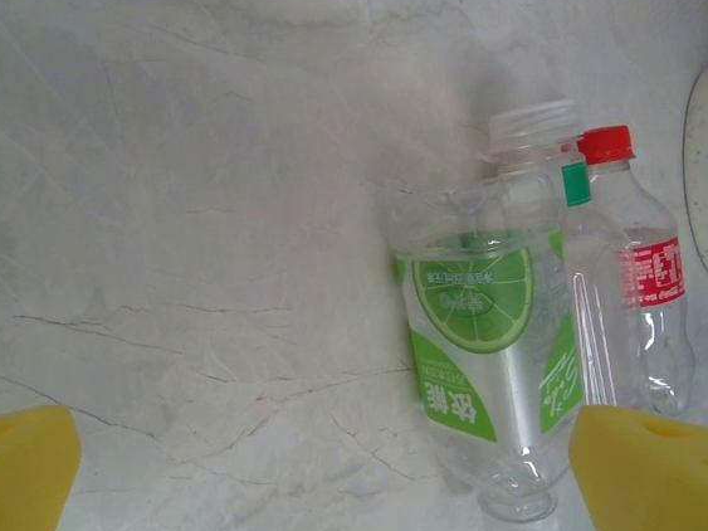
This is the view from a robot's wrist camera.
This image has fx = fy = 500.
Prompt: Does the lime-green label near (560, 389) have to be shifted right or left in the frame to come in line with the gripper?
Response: left

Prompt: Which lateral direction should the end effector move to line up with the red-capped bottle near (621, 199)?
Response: right

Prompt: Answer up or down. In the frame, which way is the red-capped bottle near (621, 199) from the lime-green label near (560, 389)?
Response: up

